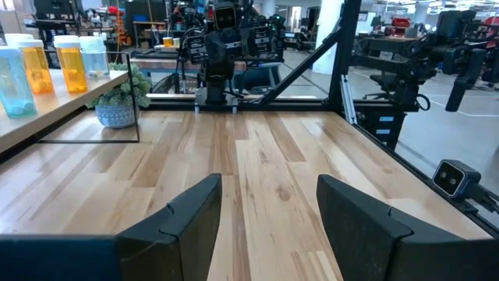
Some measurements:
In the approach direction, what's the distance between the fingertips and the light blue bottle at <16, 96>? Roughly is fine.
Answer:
Counting only the direction the gripper points, the light blue bottle at <16, 96> is ahead of the jaw tips by 14 centimeters.
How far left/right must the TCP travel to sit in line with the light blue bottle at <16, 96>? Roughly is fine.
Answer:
I need to move sideways to line up with the light blue bottle at <16, 96>, and the move is 23 centimeters to the left.
